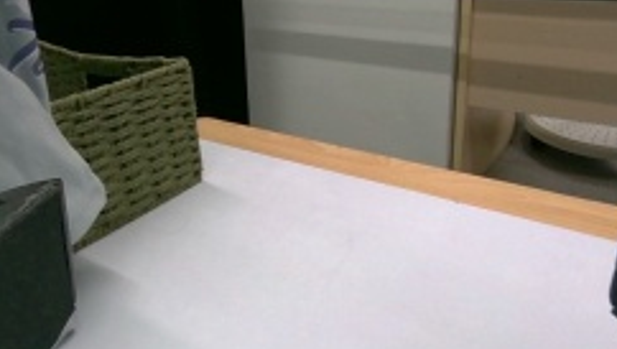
can see the basket:
1
